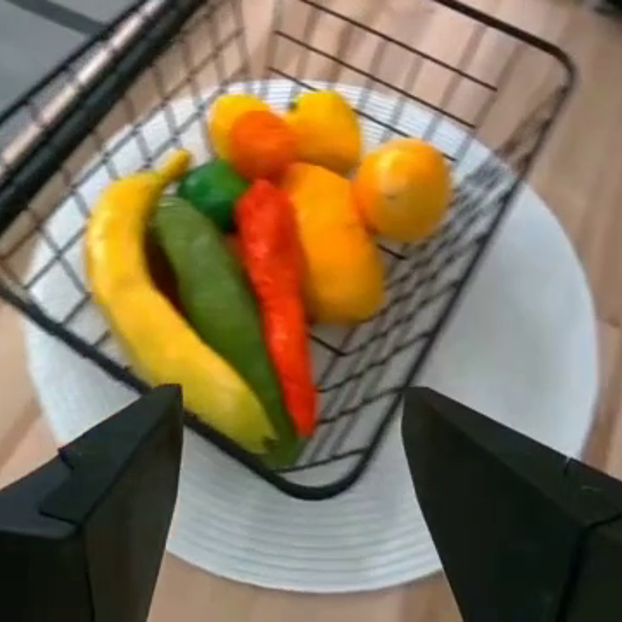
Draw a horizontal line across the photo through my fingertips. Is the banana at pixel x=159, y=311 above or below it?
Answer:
above
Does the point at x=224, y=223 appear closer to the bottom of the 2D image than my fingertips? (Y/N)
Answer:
N
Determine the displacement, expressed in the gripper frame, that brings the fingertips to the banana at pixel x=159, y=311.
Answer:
0.061 m left, 0.046 m down and 0.188 m forward
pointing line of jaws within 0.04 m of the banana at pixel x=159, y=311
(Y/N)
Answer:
N
